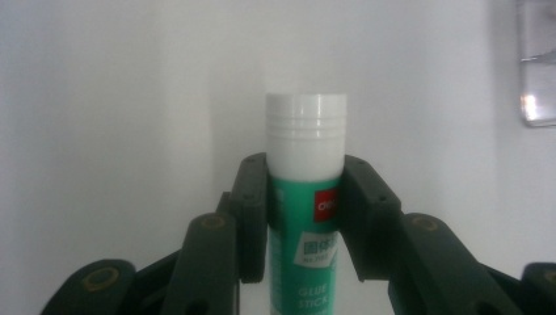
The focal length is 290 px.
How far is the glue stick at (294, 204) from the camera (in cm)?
7.7
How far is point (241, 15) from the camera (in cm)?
13.9
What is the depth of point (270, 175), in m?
0.078
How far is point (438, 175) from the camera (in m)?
0.168
